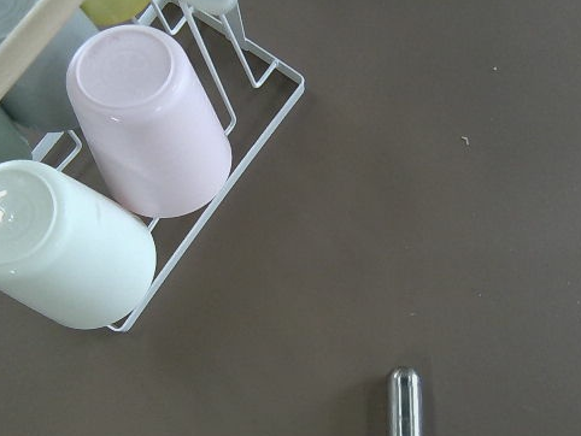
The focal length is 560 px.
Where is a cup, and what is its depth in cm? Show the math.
Location: (157, 141)
Edges: (102, 31), (192, 211)
Span in pixels = sqrt((192 - 102)**2 + (211 - 31)**2) = 201 px
Real span ~ 10.1 cm
Distance = focal length * real span / span in pixels = 560 * 10.1 / 201 = 28.1 cm
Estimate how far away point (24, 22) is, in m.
0.252
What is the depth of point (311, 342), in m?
0.401
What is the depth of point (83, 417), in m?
0.391
